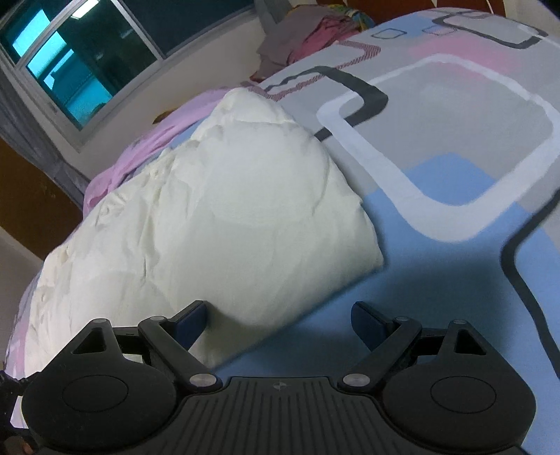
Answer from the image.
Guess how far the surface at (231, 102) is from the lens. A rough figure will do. 0.26 metres or so.
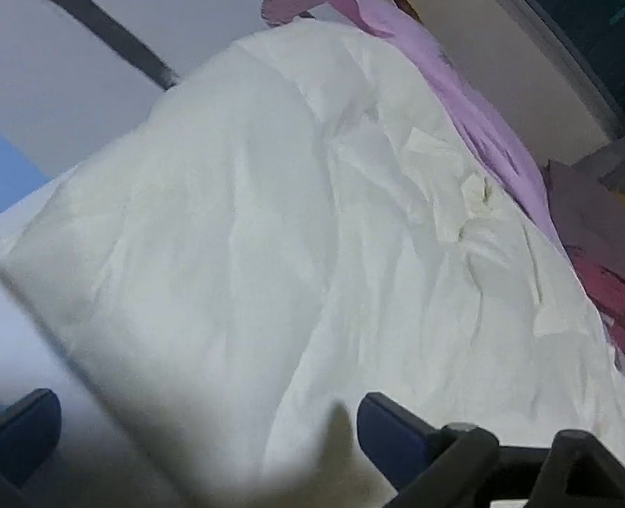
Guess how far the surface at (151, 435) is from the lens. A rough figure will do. 0.13 metres or so.
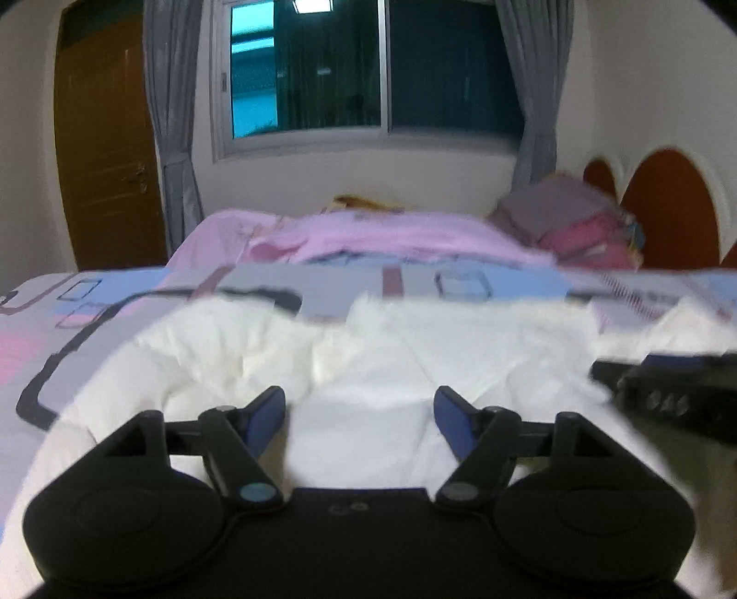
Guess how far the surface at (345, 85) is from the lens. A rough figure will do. 1.45 metres or so.
